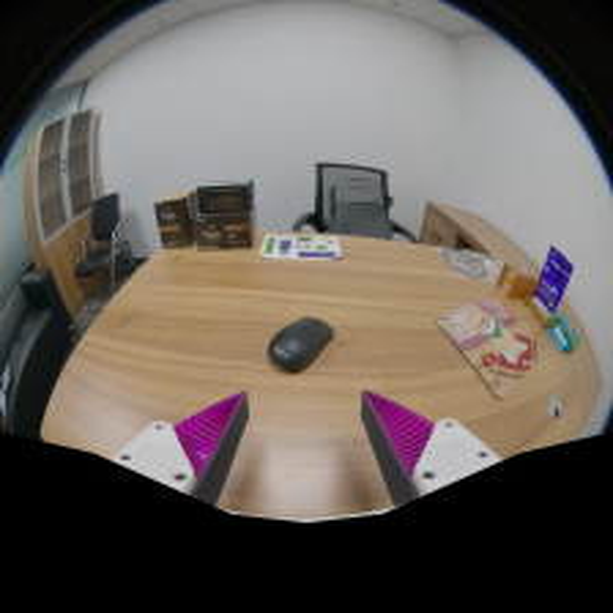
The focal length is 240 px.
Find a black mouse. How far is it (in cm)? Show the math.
Location: (299, 343)
Opposite edges: (285, 327), (314, 356)
Span in pixels = √((314 - 285)² + (356 - 327)²) = 41 px
True span ≈ 5.6 cm
Distance from the camera = focal length × true span / span in pixels = 240 × 5.6 / 41 = 32.8 cm
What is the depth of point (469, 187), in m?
1.331
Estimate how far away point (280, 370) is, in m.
0.313
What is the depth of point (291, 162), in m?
1.464
